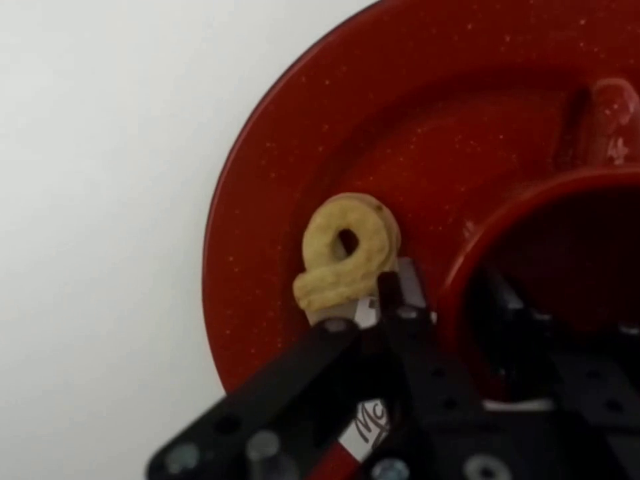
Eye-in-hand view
Locate the plate and estimate the distance from the camera (metres). Return JSON. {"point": [458, 143], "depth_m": 0.20}
Which object, the point at column 449, row 77 or the point at column 94, row 419, has more distance to the camera? Return JSON. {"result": "point at column 94, row 419"}
At what distance from the camera does the point at column 23, row 62 appear, in metres? Return JSON. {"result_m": 0.23}
